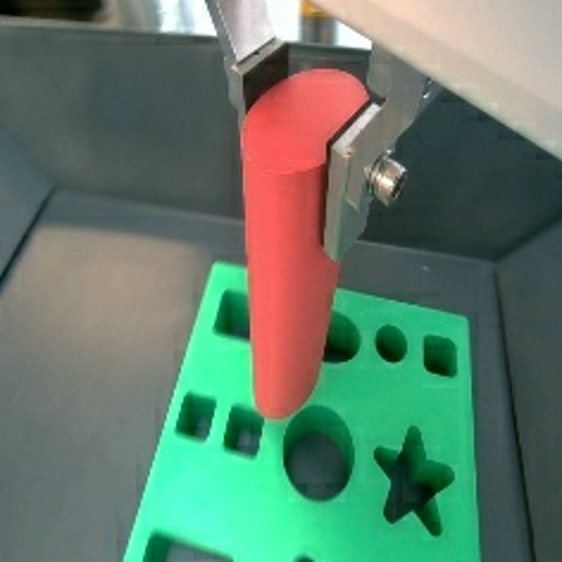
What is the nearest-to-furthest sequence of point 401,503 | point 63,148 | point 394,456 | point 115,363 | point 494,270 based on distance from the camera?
point 394,456
point 401,503
point 115,363
point 494,270
point 63,148

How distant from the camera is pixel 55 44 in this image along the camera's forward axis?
361mm

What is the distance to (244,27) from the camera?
0.121 m

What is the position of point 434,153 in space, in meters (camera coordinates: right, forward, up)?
(0.149, 0.357, 0.093)

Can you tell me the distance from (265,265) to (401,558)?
0.633ft

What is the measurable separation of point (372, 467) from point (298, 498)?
5.6cm

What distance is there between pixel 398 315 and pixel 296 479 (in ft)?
0.446

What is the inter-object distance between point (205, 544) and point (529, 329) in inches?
12.24

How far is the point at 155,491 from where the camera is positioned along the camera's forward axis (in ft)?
0.875

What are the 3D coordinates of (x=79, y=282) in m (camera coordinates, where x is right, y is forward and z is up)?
(-0.223, 0.409, -0.001)

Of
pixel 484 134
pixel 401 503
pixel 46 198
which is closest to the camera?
pixel 401 503

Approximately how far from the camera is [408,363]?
302 millimetres

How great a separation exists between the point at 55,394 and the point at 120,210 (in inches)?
7.00

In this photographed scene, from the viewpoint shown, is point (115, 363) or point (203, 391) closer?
point (203, 391)

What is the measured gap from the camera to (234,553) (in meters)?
0.249

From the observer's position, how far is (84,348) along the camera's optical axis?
0.374m

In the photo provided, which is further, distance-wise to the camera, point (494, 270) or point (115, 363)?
point (494, 270)

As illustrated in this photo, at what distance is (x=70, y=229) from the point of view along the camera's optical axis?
0.443 metres

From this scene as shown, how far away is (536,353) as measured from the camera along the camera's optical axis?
1.078ft

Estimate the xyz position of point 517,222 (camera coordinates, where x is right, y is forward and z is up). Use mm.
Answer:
(238, 369, 44)

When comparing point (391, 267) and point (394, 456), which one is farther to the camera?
point (391, 267)

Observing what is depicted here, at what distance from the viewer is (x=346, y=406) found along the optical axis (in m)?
0.289

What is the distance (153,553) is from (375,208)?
1.023ft
